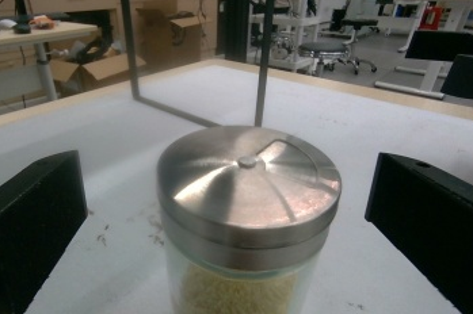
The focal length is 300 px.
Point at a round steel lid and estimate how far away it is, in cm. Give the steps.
Location: (250, 182)
Endpoints: (159, 187), (340, 187)
Size in the image = 340 - 159 = 181 px
True size ≈ 4.6 cm
Distance from the camera = focal length · true size / size in the image = 300 · 4.6 / 181 = 7.6 cm
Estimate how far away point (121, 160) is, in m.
0.274
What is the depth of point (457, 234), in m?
0.066
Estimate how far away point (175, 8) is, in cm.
285.6
